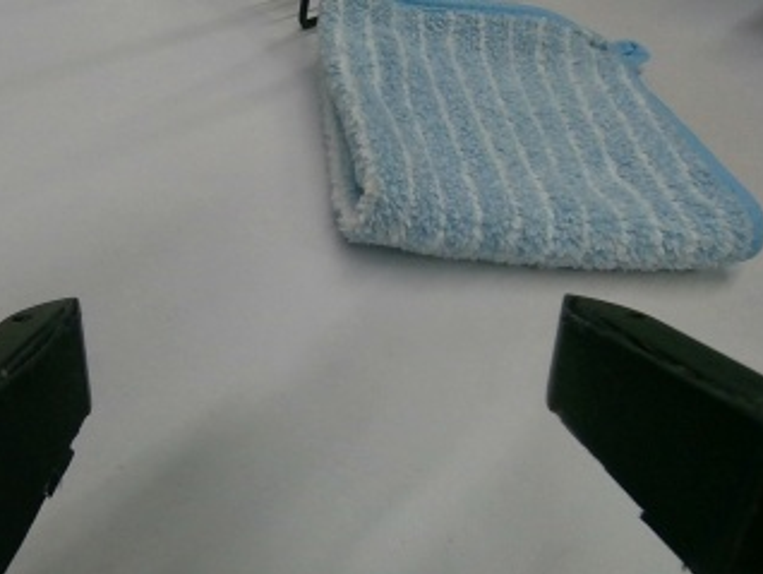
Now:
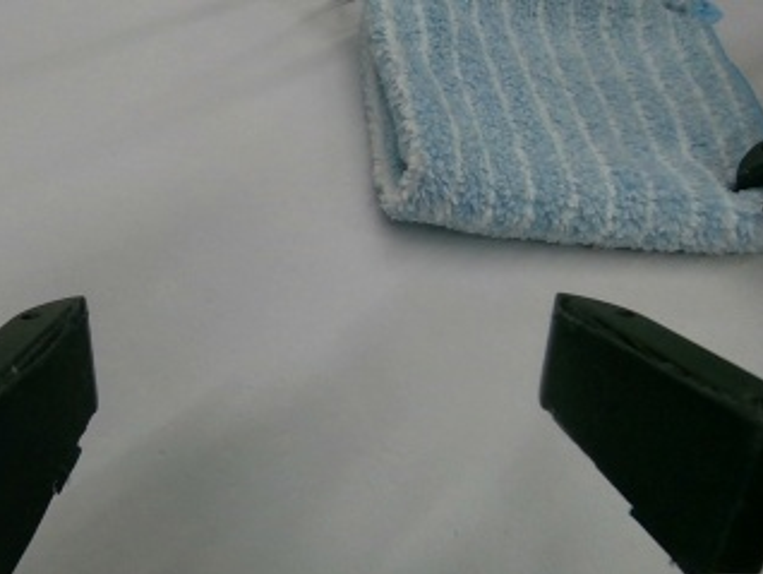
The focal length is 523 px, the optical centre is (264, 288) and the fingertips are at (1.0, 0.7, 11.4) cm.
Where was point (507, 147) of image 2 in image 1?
[455, 174]
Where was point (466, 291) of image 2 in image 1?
[420, 310]
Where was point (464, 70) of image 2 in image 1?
[414, 102]
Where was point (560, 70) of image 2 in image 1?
[502, 102]
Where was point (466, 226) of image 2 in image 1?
[420, 248]
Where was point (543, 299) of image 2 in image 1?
[492, 316]
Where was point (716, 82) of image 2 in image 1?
[636, 108]
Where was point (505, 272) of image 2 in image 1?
[456, 291]
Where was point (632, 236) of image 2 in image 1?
[572, 255]
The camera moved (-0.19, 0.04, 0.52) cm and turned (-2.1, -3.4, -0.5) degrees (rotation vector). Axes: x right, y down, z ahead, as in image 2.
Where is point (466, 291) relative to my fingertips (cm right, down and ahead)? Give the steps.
In image 1: (420, 310)
Lens distortion: small, but the shift is too small to rely on once the turn is undone
Estimated depth ≈ 16.4 cm
Right of the camera = (x - centre x) * depth / focal length = (466 - 264) * 16.4 / 523 = 6.3 cm
Down from the camera = (y - centre y) * depth / focal length = (291 - 288) * 16.4 / 523 = 0.1 cm
Offset = (right, down, depth) - fingertips = (6.3, 0.1, 16.4) - (1.0, 0.7, 11.4) = (5.3, -0.6, 5.0) cm
If I closed now, would that point be between the fingertips? no
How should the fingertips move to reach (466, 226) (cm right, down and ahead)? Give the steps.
In image 1: (420, 248)
Lens distortion: small, but the shift is too small to rely on once the turn is undone
Estimated depth ≈ 17.1 cm
Right of the camera = (x - centre x) * depth / focal length = (466 - 264) * 17.1 / 523 = 6.6 cm
Down from the camera = (y - centre y) * depth / focal length = (226 - 288) * 17.1 / 523 = -2.0 cm
Offset = (right, down, depth) - fingertips = (6.6, -2.0, 17.1) - (1.0, 0.7, 11.4) = (5.6, -2.7, 5.7) cm
If I closed now, would that point be between the fingertips? no
